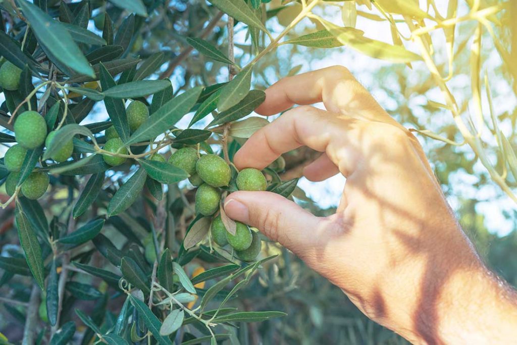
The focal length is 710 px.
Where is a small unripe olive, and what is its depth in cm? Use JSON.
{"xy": [30, 130], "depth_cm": 37.1}
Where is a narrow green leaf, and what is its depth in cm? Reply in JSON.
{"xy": [114, 106], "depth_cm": 40.3}
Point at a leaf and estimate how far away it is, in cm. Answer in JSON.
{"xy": [369, 44], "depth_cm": 37.4}
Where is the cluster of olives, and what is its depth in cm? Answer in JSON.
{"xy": [113, 137], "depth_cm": 43.6}
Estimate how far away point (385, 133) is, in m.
0.45
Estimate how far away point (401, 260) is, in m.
0.44
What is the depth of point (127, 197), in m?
0.42
